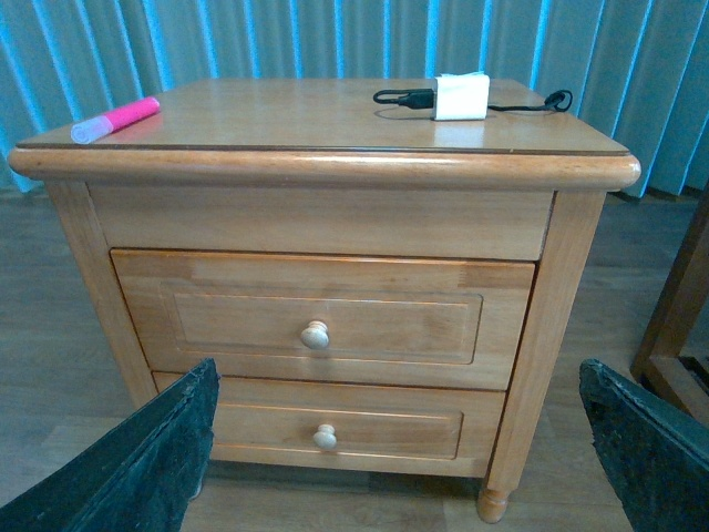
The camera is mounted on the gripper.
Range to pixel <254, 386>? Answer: 0.474 m
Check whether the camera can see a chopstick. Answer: No
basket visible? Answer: No
